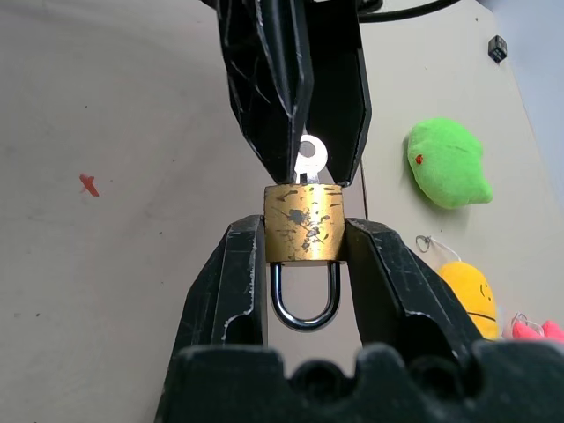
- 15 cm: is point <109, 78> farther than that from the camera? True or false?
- True.
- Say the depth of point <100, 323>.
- 17.8 cm.
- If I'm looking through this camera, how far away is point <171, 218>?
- 21.5 cm.
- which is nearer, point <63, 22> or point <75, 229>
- Point <75, 229>.
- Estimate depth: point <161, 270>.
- 20.2 cm.
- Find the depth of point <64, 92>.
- 20.8 cm.
